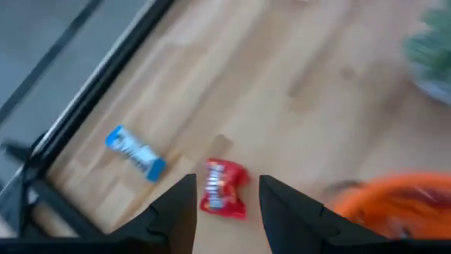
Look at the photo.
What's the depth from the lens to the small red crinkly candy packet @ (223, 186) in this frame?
30.2 centimeters
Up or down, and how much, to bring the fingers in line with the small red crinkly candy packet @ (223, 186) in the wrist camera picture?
9.8 centimeters down
